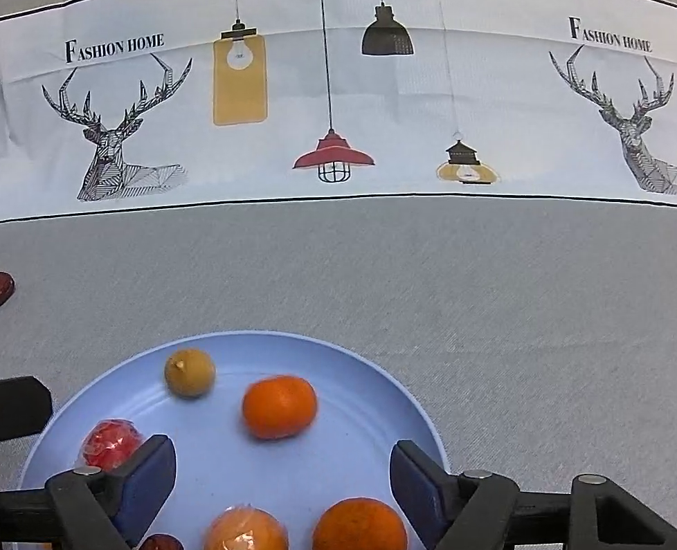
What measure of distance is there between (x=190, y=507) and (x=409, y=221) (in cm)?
31.0

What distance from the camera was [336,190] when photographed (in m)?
0.498

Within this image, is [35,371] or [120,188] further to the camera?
[120,188]

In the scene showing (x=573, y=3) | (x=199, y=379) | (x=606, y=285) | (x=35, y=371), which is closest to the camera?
(x=199, y=379)

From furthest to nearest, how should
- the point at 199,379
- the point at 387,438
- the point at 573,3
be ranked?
the point at 573,3
the point at 199,379
the point at 387,438

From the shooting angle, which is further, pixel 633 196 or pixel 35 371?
pixel 633 196

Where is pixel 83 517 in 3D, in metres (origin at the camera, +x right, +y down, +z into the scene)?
(-0.041, 0.039, 0.070)

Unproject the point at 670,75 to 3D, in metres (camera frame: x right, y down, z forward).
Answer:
(0.454, -0.279, 0.560)

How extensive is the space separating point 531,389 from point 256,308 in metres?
0.191

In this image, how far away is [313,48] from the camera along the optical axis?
554 millimetres

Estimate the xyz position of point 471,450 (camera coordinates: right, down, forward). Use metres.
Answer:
(0.071, 0.090, 0.253)

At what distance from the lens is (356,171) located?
521 mm

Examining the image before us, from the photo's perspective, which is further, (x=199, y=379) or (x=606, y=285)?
(x=606, y=285)

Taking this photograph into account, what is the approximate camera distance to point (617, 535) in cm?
7.4

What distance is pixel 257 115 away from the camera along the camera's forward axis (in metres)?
0.554

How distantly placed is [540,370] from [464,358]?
49 millimetres

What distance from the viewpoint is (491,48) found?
55.5 cm

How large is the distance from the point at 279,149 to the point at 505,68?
0.283 metres

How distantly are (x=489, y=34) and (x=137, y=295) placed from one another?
1.594ft

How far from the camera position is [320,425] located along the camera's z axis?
26.1 centimetres

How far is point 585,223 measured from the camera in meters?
0.452

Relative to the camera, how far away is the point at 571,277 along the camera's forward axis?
14.98 inches

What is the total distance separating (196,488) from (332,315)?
0.507 feet
